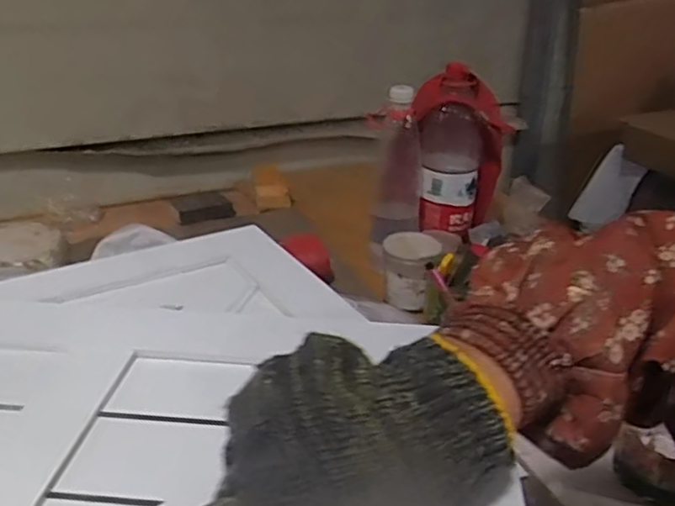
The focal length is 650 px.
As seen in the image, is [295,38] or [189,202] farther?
[295,38]

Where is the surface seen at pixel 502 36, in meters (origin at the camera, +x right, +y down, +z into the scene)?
(0.393, -0.515, 1.544)

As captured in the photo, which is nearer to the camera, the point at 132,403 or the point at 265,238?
the point at 132,403

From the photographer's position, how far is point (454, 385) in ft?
0.776

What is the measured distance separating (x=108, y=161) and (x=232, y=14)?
40.7 cm

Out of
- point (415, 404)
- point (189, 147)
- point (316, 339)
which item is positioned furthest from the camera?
point (189, 147)

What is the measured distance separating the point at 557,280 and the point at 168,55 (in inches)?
48.62

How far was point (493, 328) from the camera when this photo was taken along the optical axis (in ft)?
0.860

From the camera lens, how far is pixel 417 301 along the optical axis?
0.927 metres

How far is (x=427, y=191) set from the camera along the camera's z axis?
100.1cm

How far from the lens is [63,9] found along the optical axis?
46.13 inches

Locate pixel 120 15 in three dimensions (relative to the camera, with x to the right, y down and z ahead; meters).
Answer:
(-0.415, -0.455, 1.245)

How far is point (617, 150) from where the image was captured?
5.353 feet

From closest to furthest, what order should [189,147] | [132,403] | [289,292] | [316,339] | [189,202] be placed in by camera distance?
[316,339], [132,403], [289,292], [189,202], [189,147]

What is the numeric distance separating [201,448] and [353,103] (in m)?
1.363

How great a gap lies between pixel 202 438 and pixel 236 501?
0.099 metres

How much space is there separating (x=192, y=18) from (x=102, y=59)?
203 millimetres

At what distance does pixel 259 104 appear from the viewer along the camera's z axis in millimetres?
1433

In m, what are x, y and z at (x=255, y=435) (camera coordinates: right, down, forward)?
(-0.027, 0.059, 0.210)

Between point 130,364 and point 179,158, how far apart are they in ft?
3.369

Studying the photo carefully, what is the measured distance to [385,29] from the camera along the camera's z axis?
4.742ft

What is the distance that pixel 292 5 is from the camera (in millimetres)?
1387

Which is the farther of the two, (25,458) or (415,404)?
(25,458)
